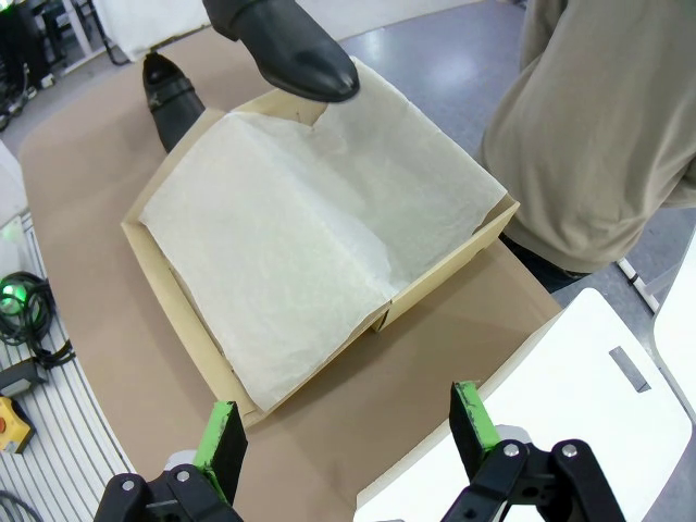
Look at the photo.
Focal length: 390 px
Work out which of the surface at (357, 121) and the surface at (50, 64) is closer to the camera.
surface at (357, 121)
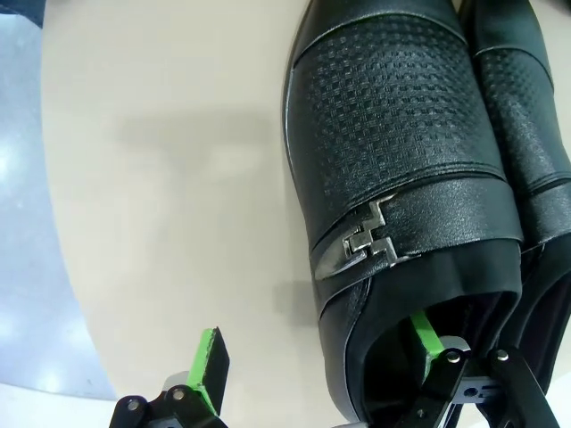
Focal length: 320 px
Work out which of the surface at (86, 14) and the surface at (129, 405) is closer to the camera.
surface at (129, 405)
